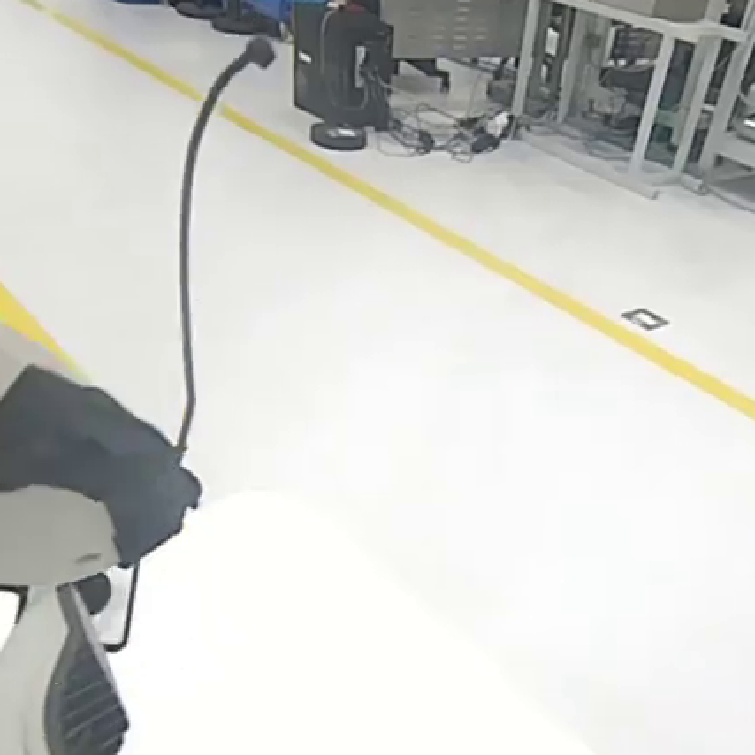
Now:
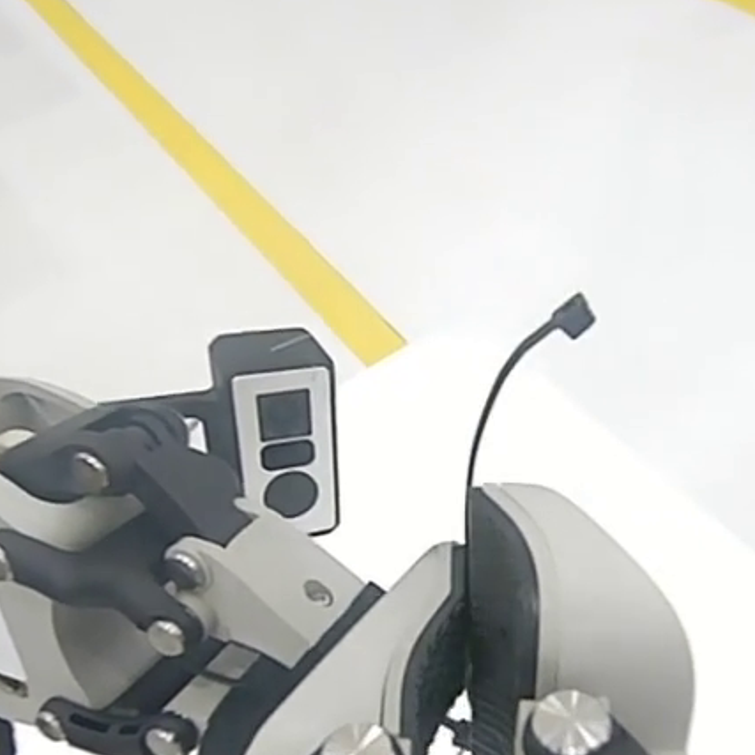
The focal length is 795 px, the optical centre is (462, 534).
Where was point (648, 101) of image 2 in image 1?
[459, 347]
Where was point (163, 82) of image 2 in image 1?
[1, 266]
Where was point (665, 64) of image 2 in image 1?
[475, 322]
